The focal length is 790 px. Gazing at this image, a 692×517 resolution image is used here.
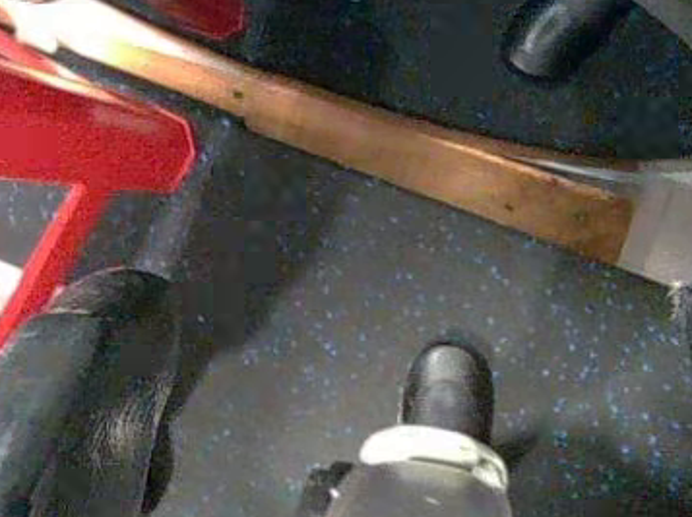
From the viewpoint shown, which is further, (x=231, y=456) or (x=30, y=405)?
(x=231, y=456)

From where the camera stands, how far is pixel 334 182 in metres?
0.649

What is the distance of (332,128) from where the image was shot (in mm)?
681

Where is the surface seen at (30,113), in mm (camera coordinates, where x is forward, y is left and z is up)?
(464, 192, 88)

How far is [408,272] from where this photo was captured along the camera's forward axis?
0.641 metres

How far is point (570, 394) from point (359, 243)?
0.204m

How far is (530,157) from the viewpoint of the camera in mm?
525

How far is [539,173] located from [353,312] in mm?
195

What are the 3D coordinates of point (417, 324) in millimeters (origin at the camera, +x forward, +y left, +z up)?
(640, -57, -53)

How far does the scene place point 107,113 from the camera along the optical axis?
543mm

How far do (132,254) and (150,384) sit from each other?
61.5 cm

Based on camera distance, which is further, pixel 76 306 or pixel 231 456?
pixel 231 456

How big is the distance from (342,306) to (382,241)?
0.210 ft

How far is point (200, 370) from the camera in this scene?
0.669 m

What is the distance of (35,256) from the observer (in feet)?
1.824

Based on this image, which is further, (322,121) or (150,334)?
(322,121)

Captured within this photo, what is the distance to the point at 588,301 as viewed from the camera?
2.031 ft

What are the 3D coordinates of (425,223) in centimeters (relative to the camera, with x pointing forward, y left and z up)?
(63.8, -6.3, 2.8)

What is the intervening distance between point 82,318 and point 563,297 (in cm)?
58.2

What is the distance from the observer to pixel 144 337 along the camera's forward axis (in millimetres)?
80

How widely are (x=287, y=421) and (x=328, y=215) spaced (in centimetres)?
17.5
